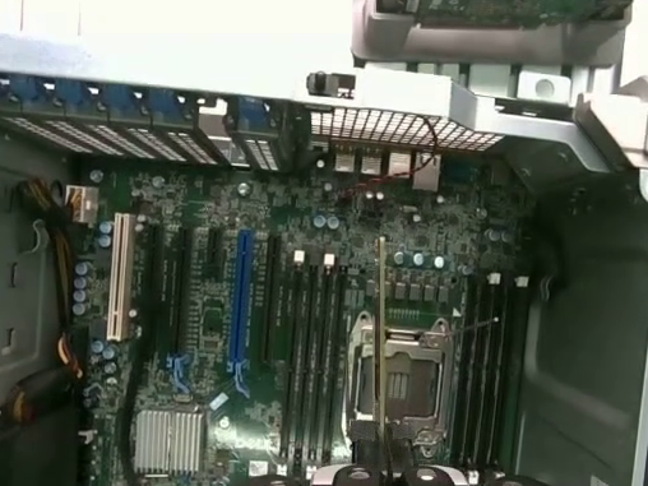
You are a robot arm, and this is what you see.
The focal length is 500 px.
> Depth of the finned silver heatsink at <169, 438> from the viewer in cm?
35.0
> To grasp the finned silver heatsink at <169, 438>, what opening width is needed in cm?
4.6
